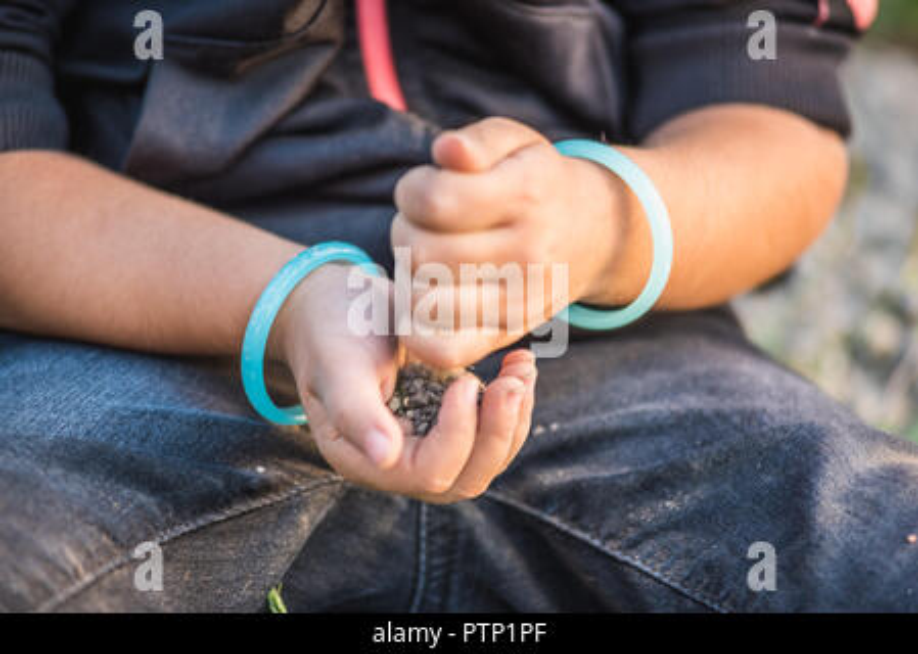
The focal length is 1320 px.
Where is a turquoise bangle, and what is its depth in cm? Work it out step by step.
Location: (655, 229)
Opposite edges: (616, 150), (630, 321)
Size in the image = √((630 − 616)² + (321 − 150)²) = 172 px
Real size ≈ 5.6 cm
Distance from the camera = focal length × real size / size in the image = 1320 × 5.6 / 172 = 43.0 cm
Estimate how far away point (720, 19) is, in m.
0.521
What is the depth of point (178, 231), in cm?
45.7
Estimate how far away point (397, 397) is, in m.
0.410
